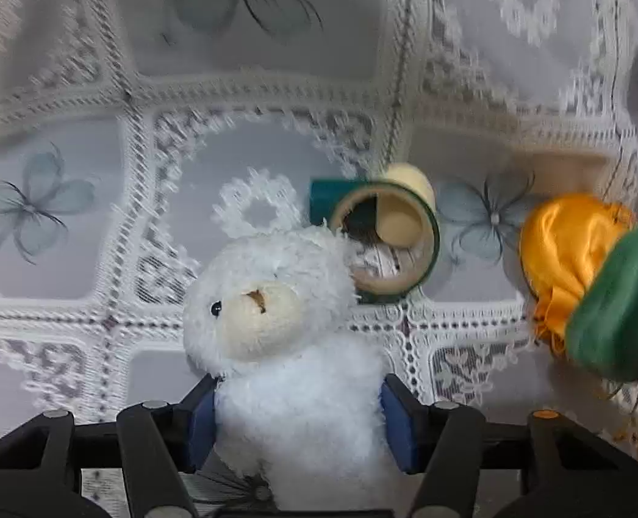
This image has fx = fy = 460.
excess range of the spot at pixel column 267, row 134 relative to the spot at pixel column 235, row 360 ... 90 millimetres
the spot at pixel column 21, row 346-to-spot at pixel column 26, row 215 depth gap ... 36 millimetres
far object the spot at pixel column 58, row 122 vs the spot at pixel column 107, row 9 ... the spot at pixel column 58, row 122
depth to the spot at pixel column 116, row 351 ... 170 millimetres
